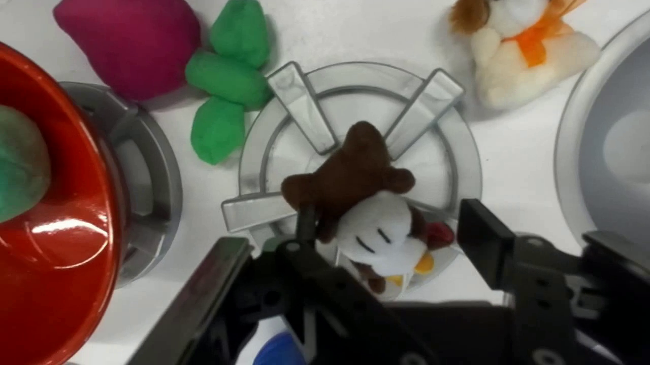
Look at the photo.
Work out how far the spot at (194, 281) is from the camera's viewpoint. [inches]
around 4.1 in
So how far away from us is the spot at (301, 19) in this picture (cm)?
around 21.6 cm
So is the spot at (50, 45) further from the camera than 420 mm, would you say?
no
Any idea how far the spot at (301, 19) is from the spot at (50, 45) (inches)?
around 6.4 in
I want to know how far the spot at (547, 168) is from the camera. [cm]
around 20.1 cm
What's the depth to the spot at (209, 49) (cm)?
around 22.1 cm
